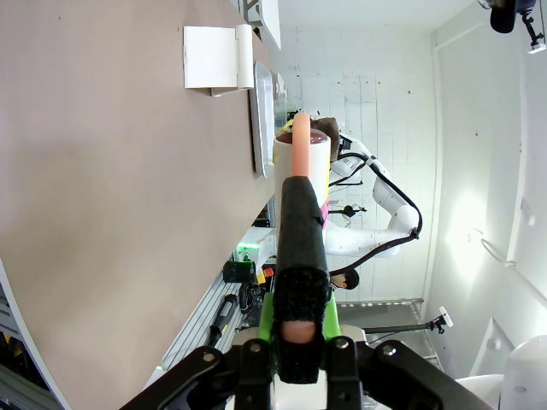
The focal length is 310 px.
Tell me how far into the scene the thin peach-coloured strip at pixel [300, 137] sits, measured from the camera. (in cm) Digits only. 18
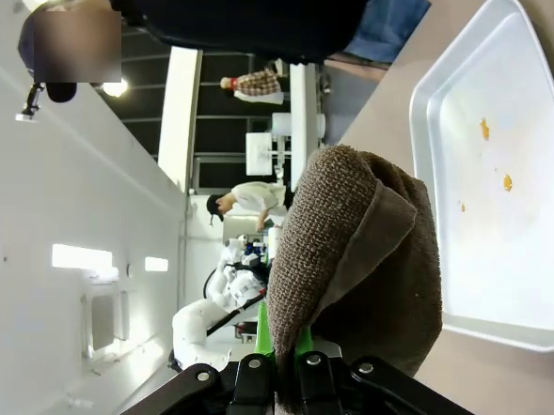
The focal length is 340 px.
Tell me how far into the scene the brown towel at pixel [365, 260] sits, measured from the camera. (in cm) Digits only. 12
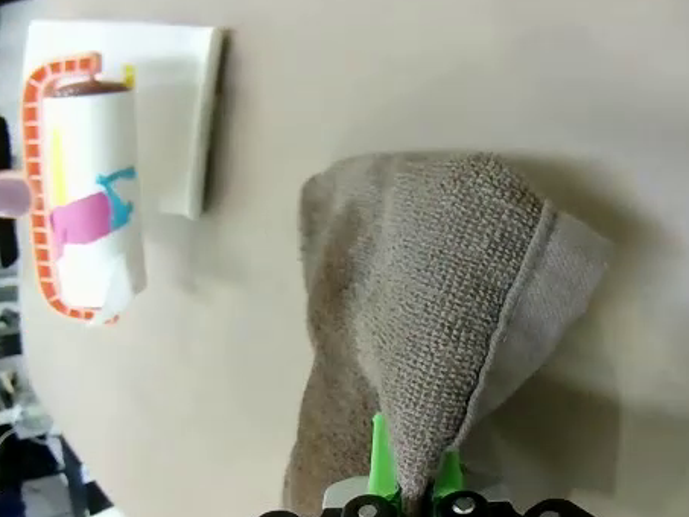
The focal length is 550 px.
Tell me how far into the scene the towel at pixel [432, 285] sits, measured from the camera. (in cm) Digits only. 14
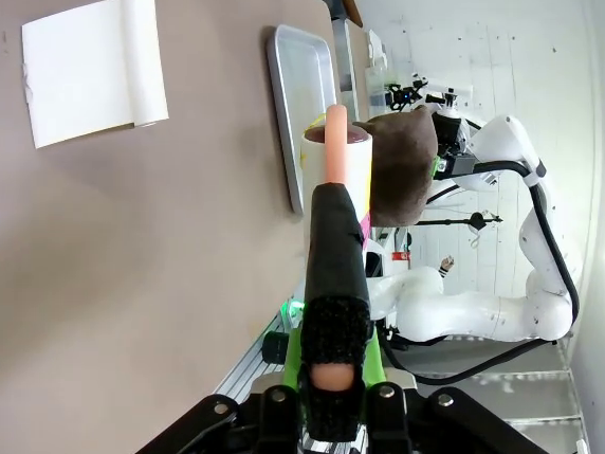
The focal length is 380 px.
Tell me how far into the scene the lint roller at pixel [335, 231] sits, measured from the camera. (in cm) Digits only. 14
